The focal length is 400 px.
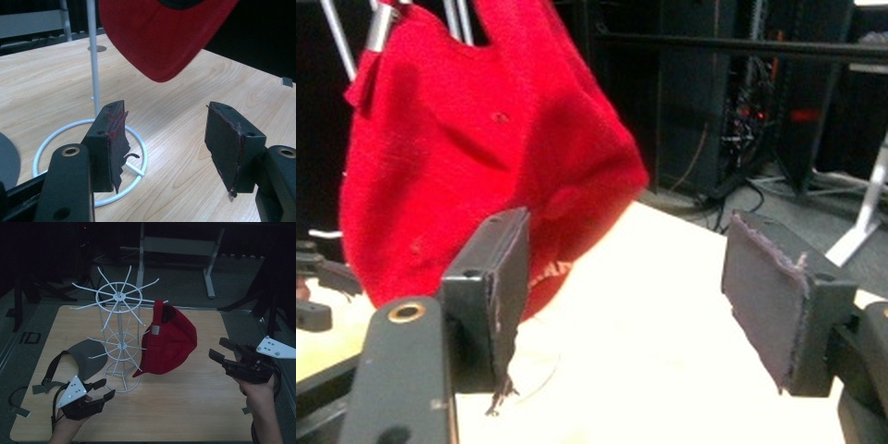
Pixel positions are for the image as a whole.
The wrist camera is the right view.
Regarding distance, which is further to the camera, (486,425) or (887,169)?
(887,169)

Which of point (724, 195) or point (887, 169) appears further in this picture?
point (724, 195)

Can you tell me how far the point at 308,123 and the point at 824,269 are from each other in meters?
1.283

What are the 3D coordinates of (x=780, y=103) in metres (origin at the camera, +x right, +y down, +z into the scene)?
(0.926, -0.590, 1.987)

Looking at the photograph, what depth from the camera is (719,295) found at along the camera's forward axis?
517mm

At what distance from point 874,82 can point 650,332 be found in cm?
187.7

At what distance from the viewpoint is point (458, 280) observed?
0.222ft

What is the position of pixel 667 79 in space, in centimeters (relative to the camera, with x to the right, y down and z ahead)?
(29.9, -57.4, 161.0)

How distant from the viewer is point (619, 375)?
0.420 metres

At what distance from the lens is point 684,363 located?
42.8cm

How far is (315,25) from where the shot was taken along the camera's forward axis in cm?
98.7

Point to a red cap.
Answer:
(474, 140)

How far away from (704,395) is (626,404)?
0.077 metres

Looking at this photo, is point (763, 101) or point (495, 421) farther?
point (763, 101)

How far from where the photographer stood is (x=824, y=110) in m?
1.508

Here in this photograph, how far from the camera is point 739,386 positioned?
0.402 metres

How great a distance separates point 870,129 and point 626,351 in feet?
6.386

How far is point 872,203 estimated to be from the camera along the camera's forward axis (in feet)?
5.082
